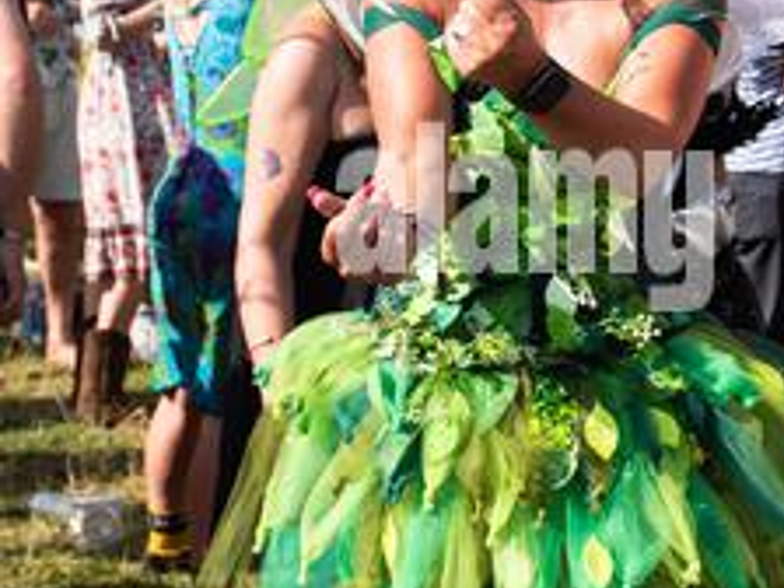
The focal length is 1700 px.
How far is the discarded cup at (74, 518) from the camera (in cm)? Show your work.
Edges: (30, 512), (130, 515)
True size ≈ 29.7 cm
Apparent size = √((130 - 30)² + (515 - 512)²) = 100 px
Distance from the camera = focal length · true size / apparent size = 1700 · 29.7 / 100 = 504.9 cm
